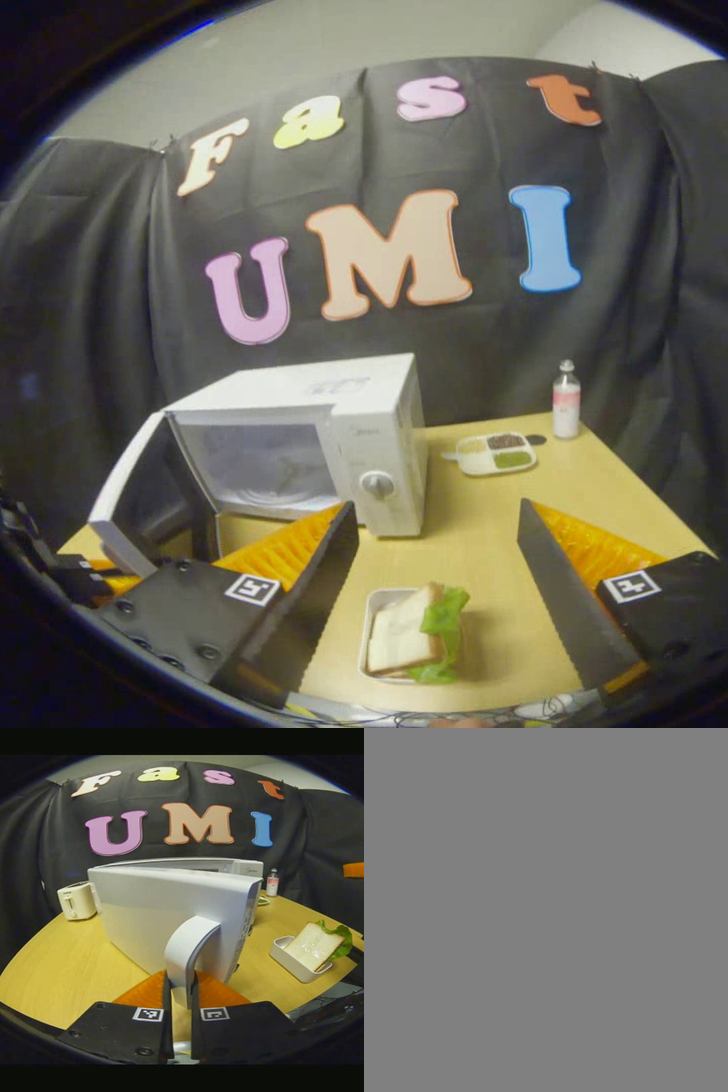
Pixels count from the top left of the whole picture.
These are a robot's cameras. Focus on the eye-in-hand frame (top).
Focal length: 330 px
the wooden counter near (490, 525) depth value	0.423 m
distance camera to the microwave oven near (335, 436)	0.402 m
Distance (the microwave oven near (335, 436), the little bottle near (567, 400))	0.495 m
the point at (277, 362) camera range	0.875 m
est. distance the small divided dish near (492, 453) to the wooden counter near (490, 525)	0.217 m
